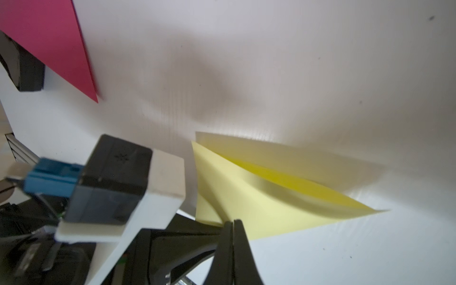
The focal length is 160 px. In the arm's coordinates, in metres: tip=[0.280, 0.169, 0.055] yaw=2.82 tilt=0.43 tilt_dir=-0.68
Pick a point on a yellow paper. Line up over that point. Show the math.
Yellow paper: at (279, 203)
Spot straight below the gripper: (253, 187)
Error right in the picture ~ 0.022 m
Error up in the picture ~ -0.008 m
Picture right, in the arm's axes = (cos(yaw), sin(yaw)) = (cos(2.82), sin(2.82)) = (-0.949, 0.316)
Picture up, in the arm's axes = (-sin(yaw), cos(yaw)) = (-0.316, -0.949)
Move = error right * picture right + error up * picture up = 0.022 * (-0.949, 0.316) + (-0.008) * (-0.316, -0.949) = (-0.018, 0.015) m
New position = tip + move = (0.280, 0.169) + (-0.018, 0.015) = (0.262, 0.184) m
Length of the move = sqrt((-0.018)**2 + 0.015**2) = 0.023 m
Lined up before moving (within 0.02 m)? 0.023 >= 0.02, so no
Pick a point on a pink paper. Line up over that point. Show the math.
Pink paper: at (46, 32)
Spot straight below the gripper: (253, 187)
Error right in the picture ~ -0.257 m
Error up in the picture ~ 0.132 m
Picture right, in the arm's axes = (cos(yaw), sin(yaw)) = (cos(2.82), sin(2.82)) = (-0.949, 0.316)
Picture up, in the arm's axes = (-sin(yaw), cos(yaw)) = (-0.316, -0.949)
Move = error right * picture right + error up * picture up = -0.257 * (-0.949, 0.316) + 0.132 * (-0.316, -0.949) = (0.202, -0.206) m
New position = tip + move = (0.280, 0.169) + (0.202, -0.206) = (0.482, -0.037) m
Length of the move = sqrt(0.202**2 + (-0.206)**2) = 0.289 m
Lined up before moving (within 0.02 m)? 0.289 >= 0.02, so no
